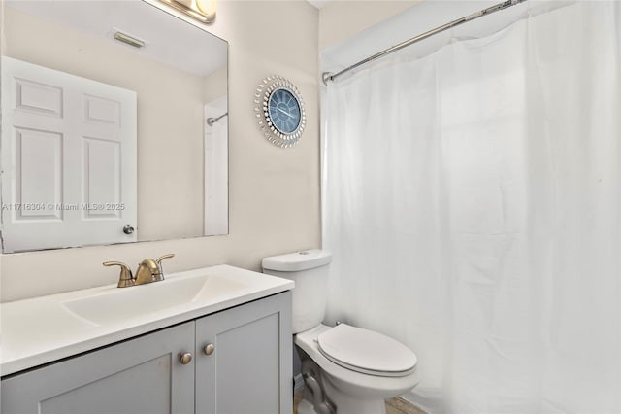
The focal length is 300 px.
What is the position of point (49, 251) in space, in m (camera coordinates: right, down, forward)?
(-0.85, 0.14, 0.98)

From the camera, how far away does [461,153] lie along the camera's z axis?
1437 mm

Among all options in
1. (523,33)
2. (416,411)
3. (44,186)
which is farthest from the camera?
(416,411)

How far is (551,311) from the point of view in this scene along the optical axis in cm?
120

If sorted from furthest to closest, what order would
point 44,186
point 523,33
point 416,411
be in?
point 416,411, point 523,33, point 44,186

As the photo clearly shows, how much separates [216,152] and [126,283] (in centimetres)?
67

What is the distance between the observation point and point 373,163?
69.0 inches

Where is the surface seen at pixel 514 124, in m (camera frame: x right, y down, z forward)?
(0.88, -0.35, 1.29)

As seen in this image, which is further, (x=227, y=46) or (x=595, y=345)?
(x=227, y=46)

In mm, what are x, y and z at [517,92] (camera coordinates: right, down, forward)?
(889, -489, 1283)

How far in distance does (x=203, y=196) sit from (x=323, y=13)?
145cm

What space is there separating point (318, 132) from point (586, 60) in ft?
4.29

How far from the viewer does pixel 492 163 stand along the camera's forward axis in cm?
134

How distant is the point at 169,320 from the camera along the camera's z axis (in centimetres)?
79

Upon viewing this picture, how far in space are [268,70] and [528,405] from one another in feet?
6.53

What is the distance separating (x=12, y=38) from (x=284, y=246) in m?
1.35

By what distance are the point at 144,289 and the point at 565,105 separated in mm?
1728

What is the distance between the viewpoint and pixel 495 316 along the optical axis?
52.2 inches

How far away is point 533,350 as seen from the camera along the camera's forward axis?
1.24 m

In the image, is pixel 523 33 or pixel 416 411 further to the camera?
pixel 416 411

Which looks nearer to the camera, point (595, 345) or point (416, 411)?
point (595, 345)

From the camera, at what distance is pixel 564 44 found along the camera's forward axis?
3.81 feet

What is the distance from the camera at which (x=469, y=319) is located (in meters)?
1.40
